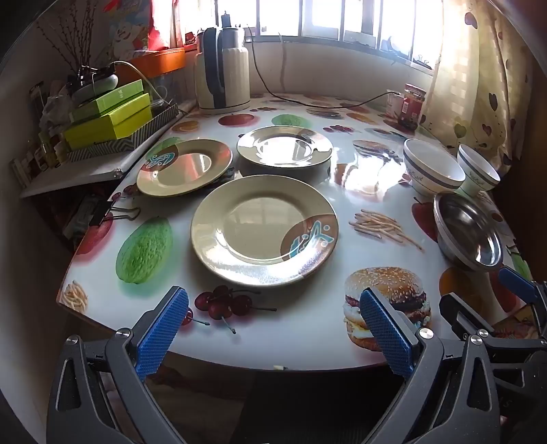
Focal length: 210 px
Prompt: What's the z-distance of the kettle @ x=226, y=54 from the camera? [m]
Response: approximately 0.355 m

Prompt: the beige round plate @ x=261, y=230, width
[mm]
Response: approximately 146 mm

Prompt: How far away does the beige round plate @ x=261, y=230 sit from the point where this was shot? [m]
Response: approximately 0.213 m

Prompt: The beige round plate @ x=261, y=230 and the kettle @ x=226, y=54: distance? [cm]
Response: approximately 44.1 cm

